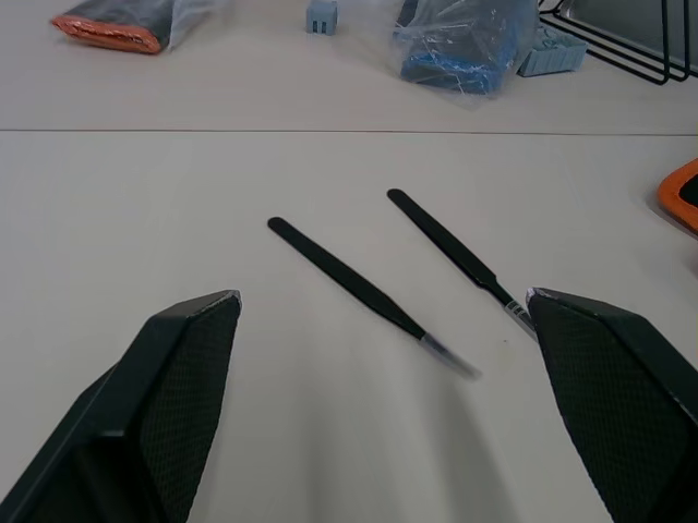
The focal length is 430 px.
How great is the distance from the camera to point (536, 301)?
9.9cm

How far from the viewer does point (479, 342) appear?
15.6cm

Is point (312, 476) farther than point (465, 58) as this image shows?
No

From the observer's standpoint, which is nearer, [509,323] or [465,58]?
[509,323]

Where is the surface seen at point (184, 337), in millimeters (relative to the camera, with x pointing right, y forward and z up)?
(-27, 71, -13)

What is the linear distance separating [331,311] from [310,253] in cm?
3.0

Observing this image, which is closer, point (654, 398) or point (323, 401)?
point (654, 398)

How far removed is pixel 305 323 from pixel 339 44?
0.310 meters

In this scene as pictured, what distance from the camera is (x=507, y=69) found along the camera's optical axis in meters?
0.315

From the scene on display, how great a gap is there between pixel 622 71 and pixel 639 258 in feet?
0.913

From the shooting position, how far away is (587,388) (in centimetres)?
7.7

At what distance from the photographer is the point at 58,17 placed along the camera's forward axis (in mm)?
319

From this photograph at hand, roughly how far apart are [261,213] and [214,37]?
10.13 inches

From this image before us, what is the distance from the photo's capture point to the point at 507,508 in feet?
0.380

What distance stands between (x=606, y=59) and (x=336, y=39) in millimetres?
256

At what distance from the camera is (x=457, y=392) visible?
0.461 feet

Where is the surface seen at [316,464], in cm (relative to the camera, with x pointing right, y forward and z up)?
(-0.9, 12.1, -5.8)

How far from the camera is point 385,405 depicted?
0.446 ft

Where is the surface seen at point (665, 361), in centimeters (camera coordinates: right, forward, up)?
(4.8, 6.4, -1.5)

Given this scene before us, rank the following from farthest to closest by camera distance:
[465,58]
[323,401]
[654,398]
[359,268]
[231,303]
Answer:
[465,58]
[359,268]
[323,401]
[231,303]
[654,398]

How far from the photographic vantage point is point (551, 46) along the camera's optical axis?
350 mm

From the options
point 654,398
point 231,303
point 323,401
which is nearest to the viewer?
point 654,398
